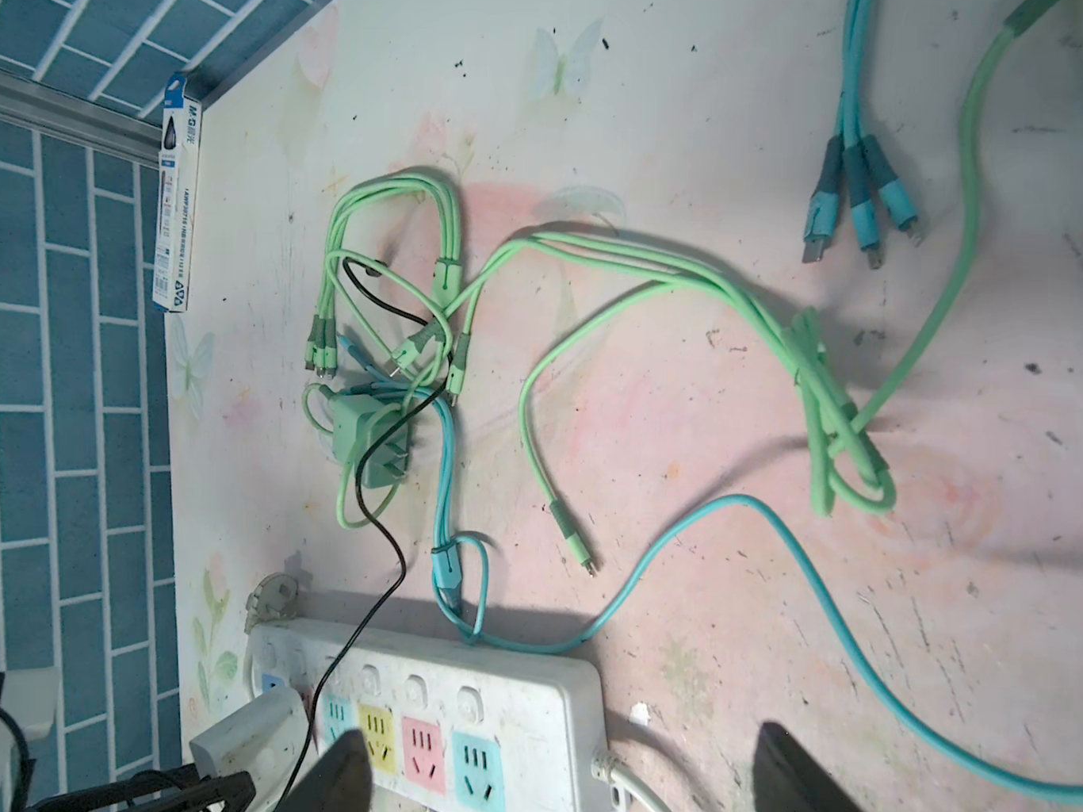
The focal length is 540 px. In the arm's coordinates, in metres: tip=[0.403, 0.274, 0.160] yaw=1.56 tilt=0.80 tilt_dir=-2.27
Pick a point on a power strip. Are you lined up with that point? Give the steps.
Power strip: pixel (480, 725)
Where the gripper would land if it went straight down: (779, 589)
Error right in the image ~ -0.132 m
Error up in the image ~ -0.076 m
Image right, in the arm's axes = (cos(yaw), sin(yaw)) = (cos(1.56), sin(1.56)) = (0.011, 1.000)
Image up, in the arm's axes = (-sin(yaw), cos(yaw)) = (-1.000, 0.011)
Move = error right * image right + error up * image up = -0.132 * (0.011, 1.000) + (-0.076) * (-1.000, 0.011) = (0.075, -0.133) m
Goal = tip + move = (0.403, 0.274) + (0.075, -0.133) = (0.478, 0.141) m
Length of the move = sqrt(0.075**2 + (-0.133)**2) = 0.153 m
Lined up (within 0.02 m)? 0.153 >= 0.02, so no
